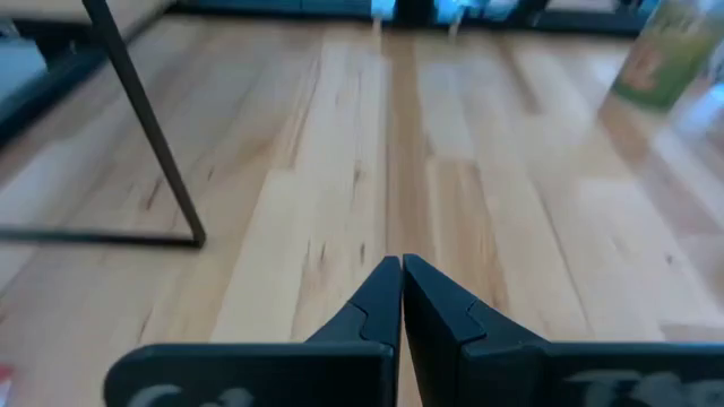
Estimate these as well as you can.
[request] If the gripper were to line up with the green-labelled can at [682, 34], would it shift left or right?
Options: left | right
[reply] right
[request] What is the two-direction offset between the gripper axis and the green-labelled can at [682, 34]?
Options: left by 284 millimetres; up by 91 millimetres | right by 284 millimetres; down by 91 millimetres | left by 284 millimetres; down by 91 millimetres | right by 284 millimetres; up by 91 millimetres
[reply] right by 284 millimetres; up by 91 millimetres
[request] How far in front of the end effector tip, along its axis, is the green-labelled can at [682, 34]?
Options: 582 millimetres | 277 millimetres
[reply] 277 millimetres
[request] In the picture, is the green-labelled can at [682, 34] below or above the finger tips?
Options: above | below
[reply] above
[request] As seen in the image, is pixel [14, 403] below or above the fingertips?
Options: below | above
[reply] below
